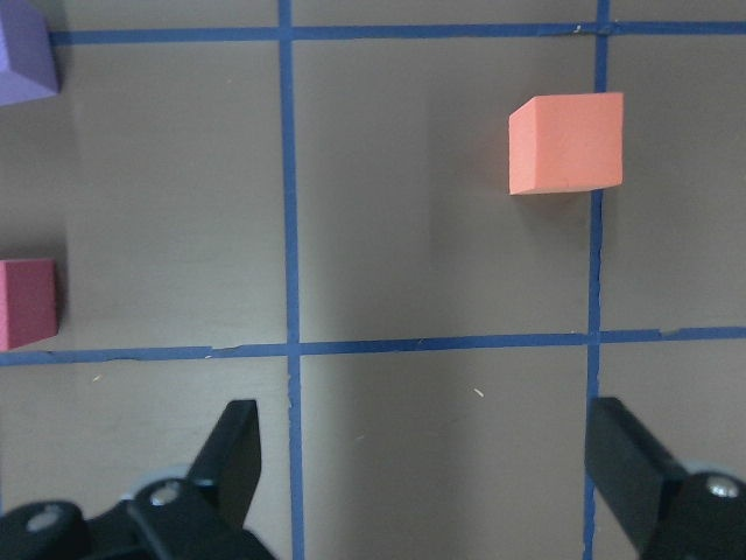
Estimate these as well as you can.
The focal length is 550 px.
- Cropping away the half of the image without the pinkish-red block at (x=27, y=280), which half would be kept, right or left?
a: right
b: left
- b: left
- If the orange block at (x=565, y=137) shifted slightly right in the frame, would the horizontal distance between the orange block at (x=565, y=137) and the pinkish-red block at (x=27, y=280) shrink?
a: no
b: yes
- a: no
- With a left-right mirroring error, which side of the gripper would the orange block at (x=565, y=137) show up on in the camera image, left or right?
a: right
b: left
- b: left
